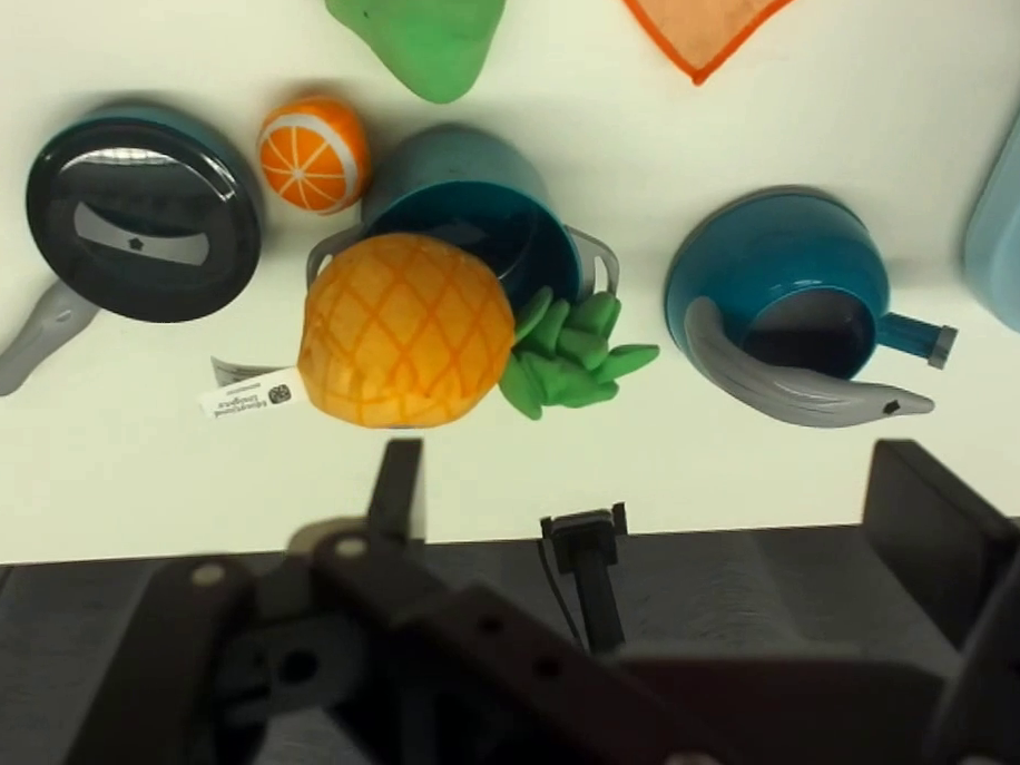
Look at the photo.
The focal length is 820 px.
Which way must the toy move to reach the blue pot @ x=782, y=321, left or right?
right
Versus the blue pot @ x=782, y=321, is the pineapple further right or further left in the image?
left
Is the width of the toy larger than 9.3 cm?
no
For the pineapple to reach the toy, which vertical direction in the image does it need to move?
up
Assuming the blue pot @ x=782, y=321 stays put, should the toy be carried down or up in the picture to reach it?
down
